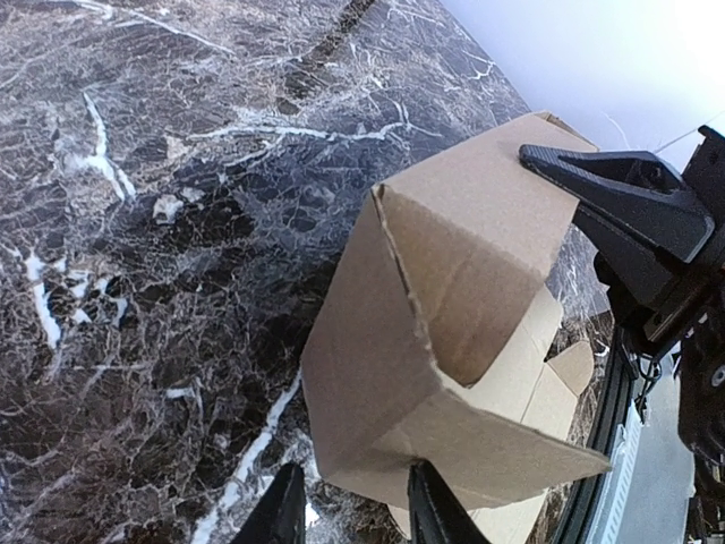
Input: Which way should the end effector shift to line up with the box at pixel (449, 255), left or right?
Output: Right
Input: you need to point at the box at pixel (449, 255) - up or down in your camera picture?
Output: Up
